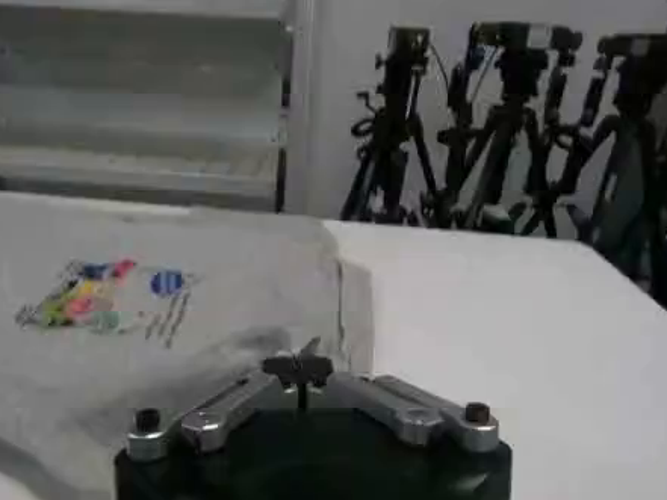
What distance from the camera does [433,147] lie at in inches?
59.91

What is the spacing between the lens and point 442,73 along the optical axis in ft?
4.93

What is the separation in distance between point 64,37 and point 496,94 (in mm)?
1219

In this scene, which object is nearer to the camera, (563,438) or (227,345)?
(563,438)

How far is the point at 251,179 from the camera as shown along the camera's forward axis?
1.09 metres

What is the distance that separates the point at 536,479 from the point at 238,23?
1.30m

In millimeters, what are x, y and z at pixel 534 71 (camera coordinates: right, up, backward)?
(441, 394, -1158)

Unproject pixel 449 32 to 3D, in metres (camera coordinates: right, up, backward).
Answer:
(0.333, 0.631, -1.499)

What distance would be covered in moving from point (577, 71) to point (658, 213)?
0.55 m

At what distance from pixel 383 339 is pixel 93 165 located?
935mm

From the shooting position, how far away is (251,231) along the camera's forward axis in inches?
25.62

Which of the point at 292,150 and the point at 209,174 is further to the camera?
the point at 292,150

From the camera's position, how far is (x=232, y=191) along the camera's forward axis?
1098mm

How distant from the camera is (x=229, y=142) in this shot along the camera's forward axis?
4.634 ft

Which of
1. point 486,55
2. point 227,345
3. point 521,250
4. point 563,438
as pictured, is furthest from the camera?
point 486,55

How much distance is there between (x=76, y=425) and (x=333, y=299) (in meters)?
0.26

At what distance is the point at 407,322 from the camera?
0.49 m

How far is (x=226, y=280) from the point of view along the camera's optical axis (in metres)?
0.52

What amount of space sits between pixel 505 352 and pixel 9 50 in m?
1.53

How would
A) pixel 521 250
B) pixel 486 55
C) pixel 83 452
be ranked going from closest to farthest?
pixel 83 452 → pixel 521 250 → pixel 486 55

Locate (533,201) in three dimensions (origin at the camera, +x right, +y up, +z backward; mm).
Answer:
(525, 128, -1388)

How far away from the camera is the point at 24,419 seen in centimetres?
30.5

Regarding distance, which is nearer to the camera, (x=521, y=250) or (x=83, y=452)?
(x=83, y=452)
